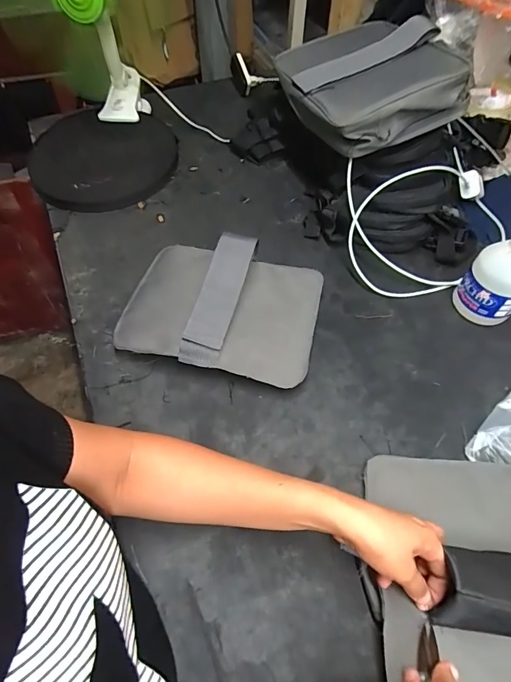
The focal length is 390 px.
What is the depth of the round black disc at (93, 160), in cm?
76.5
